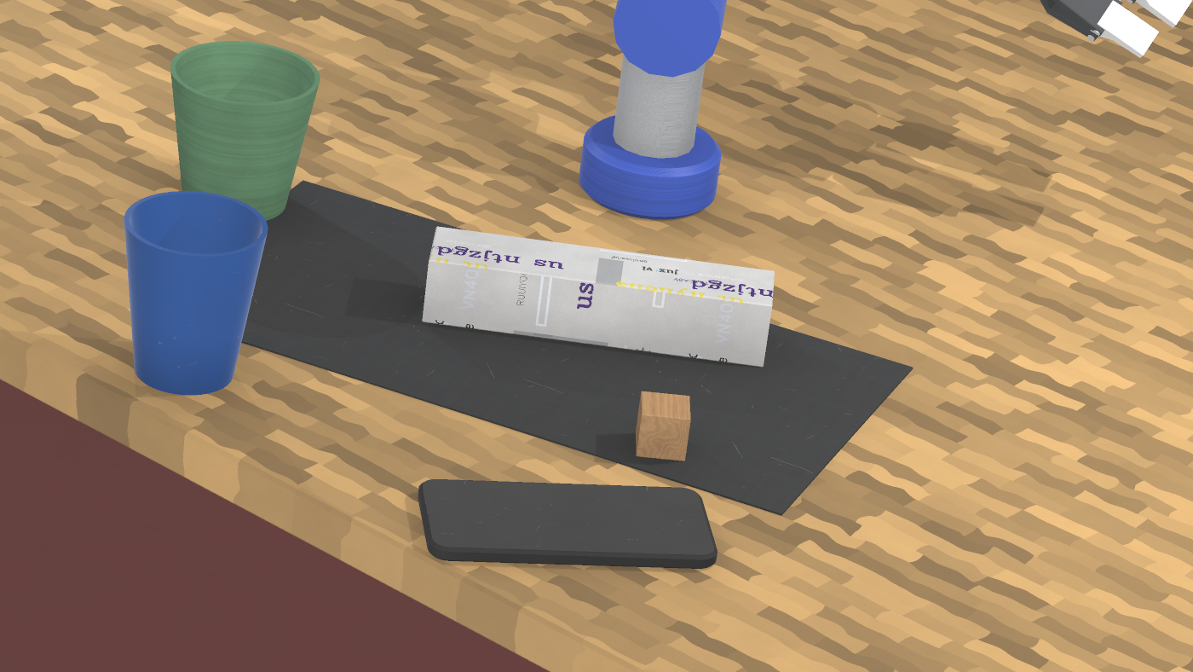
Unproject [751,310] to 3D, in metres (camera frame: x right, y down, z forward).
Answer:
(0.088, -0.014, 2.608)

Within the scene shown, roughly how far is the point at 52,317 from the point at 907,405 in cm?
48.9

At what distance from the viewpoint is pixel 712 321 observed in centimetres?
261.2

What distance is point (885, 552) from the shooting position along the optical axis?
245.5 centimetres

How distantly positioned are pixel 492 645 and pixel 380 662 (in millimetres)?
107

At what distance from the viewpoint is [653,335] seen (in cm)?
261.9

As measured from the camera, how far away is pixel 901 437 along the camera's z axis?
257.1cm

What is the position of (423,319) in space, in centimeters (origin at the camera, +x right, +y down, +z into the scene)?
(-10.0, -1.0, 262.4)

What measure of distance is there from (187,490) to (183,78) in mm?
1537

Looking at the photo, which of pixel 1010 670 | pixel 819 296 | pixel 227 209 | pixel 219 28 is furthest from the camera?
pixel 219 28

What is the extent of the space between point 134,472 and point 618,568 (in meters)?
1.878

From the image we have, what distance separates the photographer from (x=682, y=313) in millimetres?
2611

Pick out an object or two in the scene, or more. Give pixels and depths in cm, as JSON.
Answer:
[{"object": "cube", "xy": [663, 425], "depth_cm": 250.5}, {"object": "cup", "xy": [190, 286], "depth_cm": 247.8}]

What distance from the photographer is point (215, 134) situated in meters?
2.674

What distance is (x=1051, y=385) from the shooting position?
264.8 cm

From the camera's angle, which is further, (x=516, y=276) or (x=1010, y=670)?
(x=516, y=276)

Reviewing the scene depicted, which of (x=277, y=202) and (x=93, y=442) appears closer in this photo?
(x=277, y=202)

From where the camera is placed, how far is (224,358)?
8.258 ft
